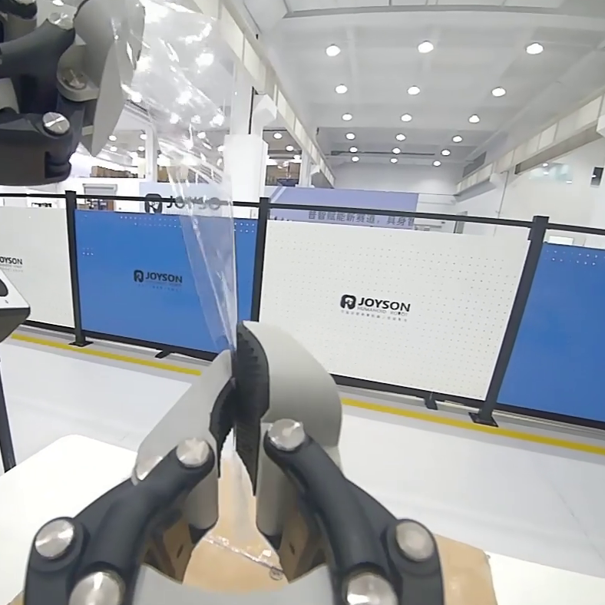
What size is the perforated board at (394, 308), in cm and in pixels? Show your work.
True size ≈ 144.8 cm
Opposite edges: (262, 297), (506, 318)
Apparent size = √((506 - 262)² + (318 - 297)²) = 245 px
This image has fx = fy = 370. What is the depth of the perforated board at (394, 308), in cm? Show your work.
Depth = focal length × true size / apparent size = 370 × 144.8 / 245 = 218.7 cm
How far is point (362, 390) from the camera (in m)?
2.411
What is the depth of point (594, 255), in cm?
182.1
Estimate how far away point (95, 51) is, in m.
0.110
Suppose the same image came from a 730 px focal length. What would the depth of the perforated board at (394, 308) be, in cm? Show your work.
Depth = focal length × true size / apparent size = 730 × 144.8 / 245 = 431.4 cm
